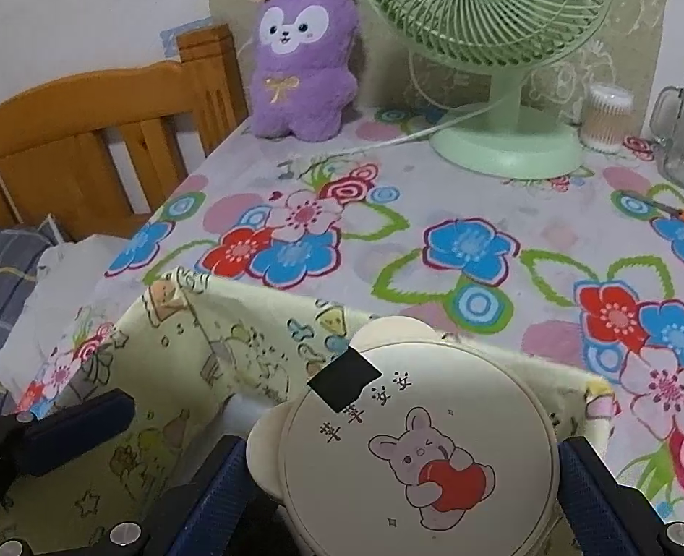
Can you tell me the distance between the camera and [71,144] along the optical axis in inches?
27.30

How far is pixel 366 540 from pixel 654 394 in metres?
0.226

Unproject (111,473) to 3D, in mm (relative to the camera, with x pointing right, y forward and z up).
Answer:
(-108, 168, -84)

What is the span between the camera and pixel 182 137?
679 mm

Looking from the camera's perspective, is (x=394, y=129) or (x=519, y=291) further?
(x=394, y=129)

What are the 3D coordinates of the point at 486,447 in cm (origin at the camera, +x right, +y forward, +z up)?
(3.7, 10.4, -4.3)

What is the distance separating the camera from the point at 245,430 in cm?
23.3

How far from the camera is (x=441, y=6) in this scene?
11.87 inches

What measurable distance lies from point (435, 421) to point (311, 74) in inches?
17.87

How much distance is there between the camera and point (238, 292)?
184 mm

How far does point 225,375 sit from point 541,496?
18.2 cm

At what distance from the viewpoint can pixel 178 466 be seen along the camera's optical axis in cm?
21.1

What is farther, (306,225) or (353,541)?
(306,225)

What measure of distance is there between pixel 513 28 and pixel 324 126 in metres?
0.262

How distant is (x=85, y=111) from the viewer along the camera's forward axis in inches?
25.16

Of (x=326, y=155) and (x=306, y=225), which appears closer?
(x=306, y=225)

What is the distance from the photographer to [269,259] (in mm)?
355
